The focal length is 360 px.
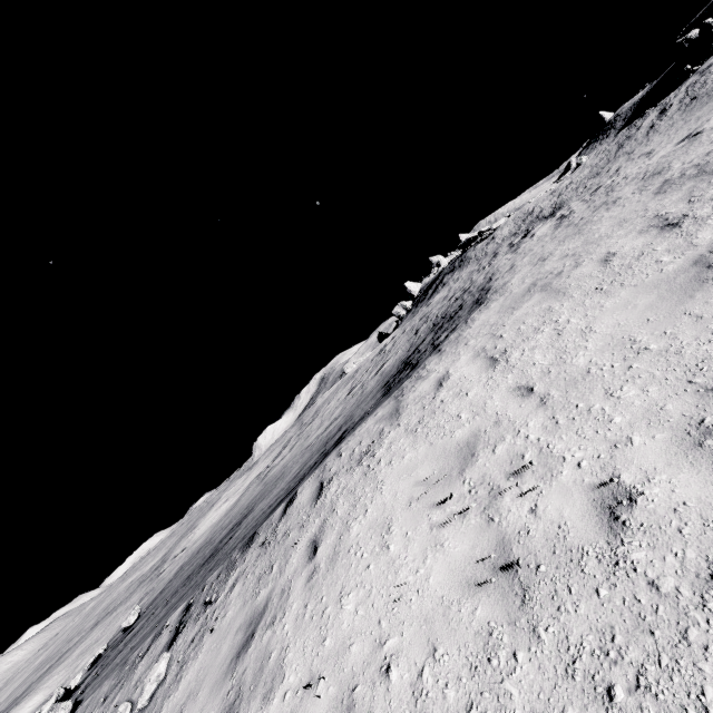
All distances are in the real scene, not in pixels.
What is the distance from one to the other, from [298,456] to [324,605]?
12599 millimetres

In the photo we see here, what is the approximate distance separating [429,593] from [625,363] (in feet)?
12.0

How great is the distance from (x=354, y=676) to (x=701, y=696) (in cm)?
276

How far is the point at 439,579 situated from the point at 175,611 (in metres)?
7.31

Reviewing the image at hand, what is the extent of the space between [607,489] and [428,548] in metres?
2.01

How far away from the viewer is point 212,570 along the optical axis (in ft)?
28.2

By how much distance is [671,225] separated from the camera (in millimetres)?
6637

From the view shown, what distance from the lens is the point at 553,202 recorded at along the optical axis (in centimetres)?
2372

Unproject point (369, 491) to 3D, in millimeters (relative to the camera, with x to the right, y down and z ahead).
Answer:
(210, 2216, 5836)

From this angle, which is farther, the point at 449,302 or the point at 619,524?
the point at 449,302

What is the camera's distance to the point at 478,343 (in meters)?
7.82

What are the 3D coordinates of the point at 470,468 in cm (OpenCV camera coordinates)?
(155, 152, 485)

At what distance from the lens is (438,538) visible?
4.24m

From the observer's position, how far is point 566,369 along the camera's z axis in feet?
17.2

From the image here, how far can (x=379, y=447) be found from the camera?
6781 millimetres

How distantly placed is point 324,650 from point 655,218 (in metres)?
9.54

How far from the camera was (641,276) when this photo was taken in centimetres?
579

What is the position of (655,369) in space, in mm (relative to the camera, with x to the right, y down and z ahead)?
(3458, 148, 4121)

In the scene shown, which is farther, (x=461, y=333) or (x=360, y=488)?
(x=461, y=333)

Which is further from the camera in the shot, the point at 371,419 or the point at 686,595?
the point at 371,419

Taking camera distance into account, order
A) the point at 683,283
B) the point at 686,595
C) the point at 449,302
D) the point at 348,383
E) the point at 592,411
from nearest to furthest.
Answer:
the point at 686,595 → the point at 592,411 → the point at 683,283 → the point at 449,302 → the point at 348,383

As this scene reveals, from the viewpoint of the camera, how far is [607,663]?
8.03ft

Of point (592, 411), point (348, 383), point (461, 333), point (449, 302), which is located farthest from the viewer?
point (348, 383)
